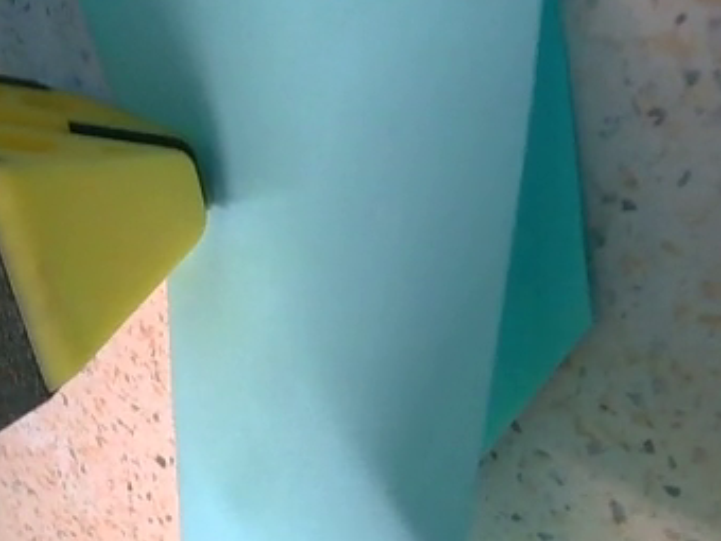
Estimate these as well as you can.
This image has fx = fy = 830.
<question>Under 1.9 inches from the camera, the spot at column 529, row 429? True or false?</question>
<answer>false</answer>
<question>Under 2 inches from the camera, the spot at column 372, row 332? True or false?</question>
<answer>false</answer>
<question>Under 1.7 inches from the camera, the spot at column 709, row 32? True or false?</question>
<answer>false</answer>
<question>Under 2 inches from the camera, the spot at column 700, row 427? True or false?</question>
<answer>false</answer>
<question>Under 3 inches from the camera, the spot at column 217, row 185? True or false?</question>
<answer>false</answer>
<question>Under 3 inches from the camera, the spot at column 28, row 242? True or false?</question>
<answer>false</answer>
